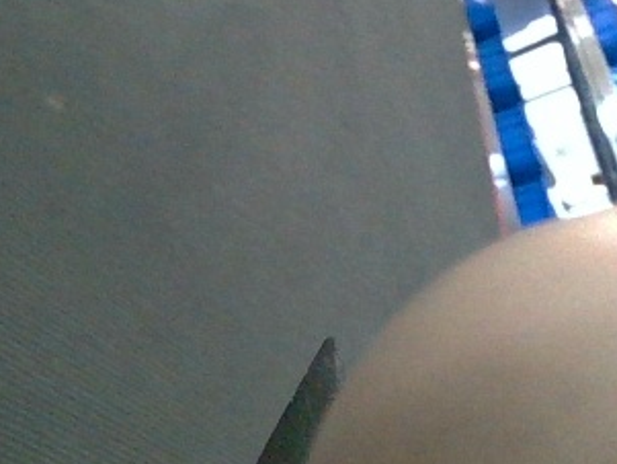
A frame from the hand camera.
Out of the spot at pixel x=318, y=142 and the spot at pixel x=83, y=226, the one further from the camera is the spot at pixel x=318, y=142.
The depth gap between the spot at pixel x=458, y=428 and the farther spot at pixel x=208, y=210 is 31.8 cm.
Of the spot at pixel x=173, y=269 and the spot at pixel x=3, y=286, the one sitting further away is the spot at pixel x=173, y=269.
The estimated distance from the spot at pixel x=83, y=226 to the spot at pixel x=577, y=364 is 25.0 cm.
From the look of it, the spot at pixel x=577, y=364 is 6.8 cm from the camera.
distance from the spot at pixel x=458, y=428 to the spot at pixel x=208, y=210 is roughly 32.4 cm
